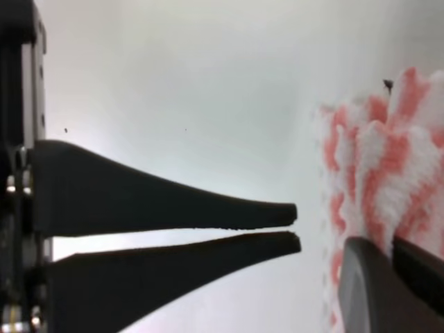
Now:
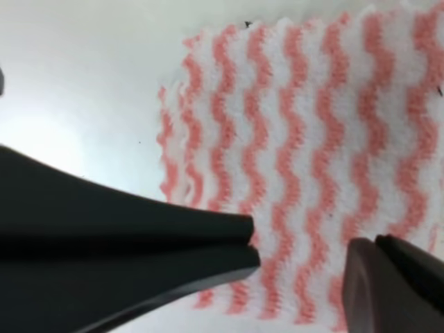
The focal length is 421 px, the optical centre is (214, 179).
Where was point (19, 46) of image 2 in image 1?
[105, 103]
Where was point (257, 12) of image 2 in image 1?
[399, 67]
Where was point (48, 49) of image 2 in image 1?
[137, 107]
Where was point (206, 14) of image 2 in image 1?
[331, 70]
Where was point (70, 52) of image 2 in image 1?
[162, 110]
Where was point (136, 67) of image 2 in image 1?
[239, 127]
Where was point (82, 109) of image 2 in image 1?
[172, 172]
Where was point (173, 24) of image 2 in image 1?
[287, 81]
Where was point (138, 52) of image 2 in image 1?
[242, 111]
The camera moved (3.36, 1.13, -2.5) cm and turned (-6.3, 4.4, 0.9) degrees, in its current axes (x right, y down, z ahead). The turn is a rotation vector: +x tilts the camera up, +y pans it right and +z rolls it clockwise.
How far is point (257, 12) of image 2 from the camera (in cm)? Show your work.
Match in image 1: (399, 67)
Lens distortion: small
Corrected for the turn = (399, 67) rotated by (6.3, -4.4, -0.9) degrees = (365, 17)
Parallax in x = 365 - 257 = 108 px
Pixels from centre = 365 - 214 = 151 px
Depth = (focal length * move right - pixels from centre * move ahead) / parallax = (421 * 3.36 - 151 * (-2.5)) / 108 = (1414.56 - (-377.5)) / 108 = 1792.06 / 108 = 16.6 cm
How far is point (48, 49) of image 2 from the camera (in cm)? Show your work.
Match in image 1: (137, 107)
Lens distortion: small
Corrected for the turn = (137, 107) rotated by (6.3, -4.4, -0.9) degrees = (99, 58)
Parallax in x = 99 - 48 = 51 px
Pixels from centre = 99 - 214 = -115 px
Depth = (focal length * move right - pixels from centre * move ahead) / parallax = (421 * 3.36 - (-115) * (-2.5)) / 51 = (1414.56 - 287.5) / 51 = 1127.06 / 51 = 22.1 cm
